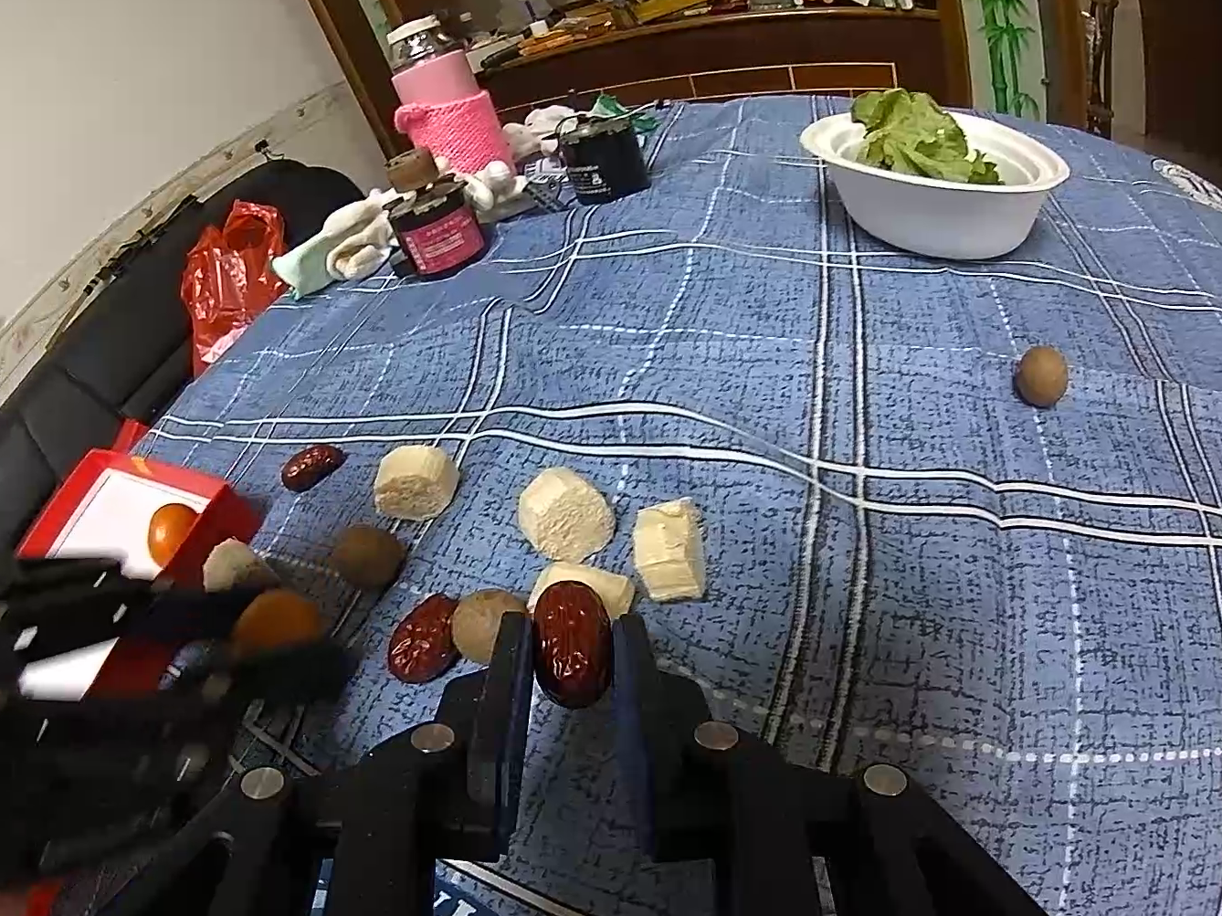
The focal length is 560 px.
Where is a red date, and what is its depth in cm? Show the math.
Position in the image: (574, 645)
Edge pixels: (569, 581), (576, 709)
Span in pixels = sqrt((576 - 569)^2 + (709 - 581)^2) = 128 px
True span ≈ 2.8 cm
Distance = focal length * true span / span in pixels = 560 * 2.8 / 128 = 12.2 cm
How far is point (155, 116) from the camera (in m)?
0.942
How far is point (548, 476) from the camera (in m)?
0.166
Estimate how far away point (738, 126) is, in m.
0.384
